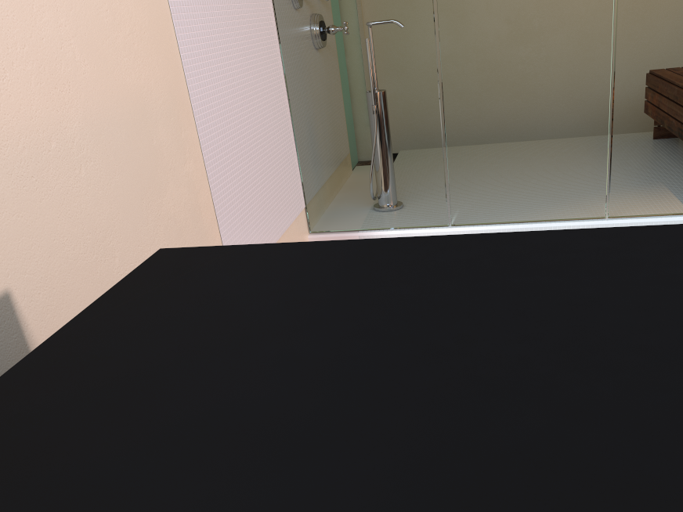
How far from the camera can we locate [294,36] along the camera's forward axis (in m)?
3.02

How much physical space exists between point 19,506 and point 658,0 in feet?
9.47

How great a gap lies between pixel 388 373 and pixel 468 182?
8.32ft

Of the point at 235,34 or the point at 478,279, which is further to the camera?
the point at 235,34

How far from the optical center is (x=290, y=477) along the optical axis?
1.77 ft

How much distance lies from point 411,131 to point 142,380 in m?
2.51

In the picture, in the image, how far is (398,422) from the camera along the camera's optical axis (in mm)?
593

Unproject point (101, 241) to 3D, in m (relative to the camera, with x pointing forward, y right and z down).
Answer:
(1.55, -0.54, -0.03)

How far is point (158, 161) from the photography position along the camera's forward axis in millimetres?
1857

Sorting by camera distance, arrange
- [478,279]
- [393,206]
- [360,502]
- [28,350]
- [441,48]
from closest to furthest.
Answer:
[360,502] → [478,279] → [28,350] → [441,48] → [393,206]

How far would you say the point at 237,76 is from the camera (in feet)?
8.21

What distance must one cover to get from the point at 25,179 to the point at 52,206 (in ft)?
0.30

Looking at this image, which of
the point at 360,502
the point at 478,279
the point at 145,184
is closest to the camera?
the point at 360,502

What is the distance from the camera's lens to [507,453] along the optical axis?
0.54 m

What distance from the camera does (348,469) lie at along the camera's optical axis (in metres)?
0.54

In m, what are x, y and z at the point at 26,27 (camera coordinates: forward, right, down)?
(1.36, -0.61, -0.44)

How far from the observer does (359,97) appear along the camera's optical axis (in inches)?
121

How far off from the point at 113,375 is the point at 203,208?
1.43 meters

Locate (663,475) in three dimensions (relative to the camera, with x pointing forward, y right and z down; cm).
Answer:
(49, 23, 16)

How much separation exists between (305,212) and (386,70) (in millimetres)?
756

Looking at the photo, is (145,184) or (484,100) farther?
(484,100)

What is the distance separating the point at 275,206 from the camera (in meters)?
2.84

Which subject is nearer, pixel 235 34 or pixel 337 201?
pixel 235 34
